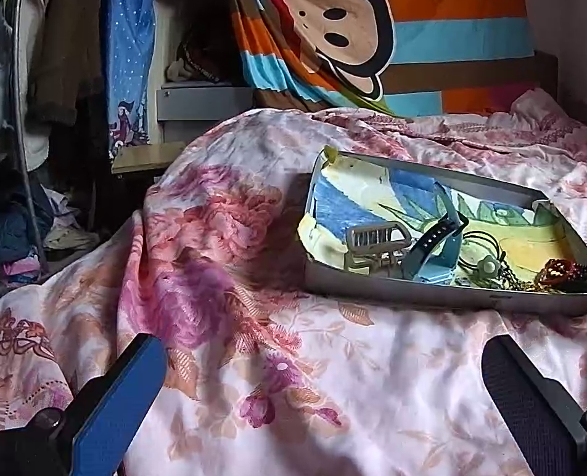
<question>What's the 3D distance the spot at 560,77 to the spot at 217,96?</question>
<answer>around 178.7 centimetres</answer>
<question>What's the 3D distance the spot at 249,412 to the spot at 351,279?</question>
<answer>around 14.9 centimetres</answer>
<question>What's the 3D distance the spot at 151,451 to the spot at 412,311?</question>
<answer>around 24.1 centimetres</answer>
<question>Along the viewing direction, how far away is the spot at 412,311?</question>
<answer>around 32.1 centimetres</answer>
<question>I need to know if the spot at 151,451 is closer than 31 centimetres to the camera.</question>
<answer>yep</answer>
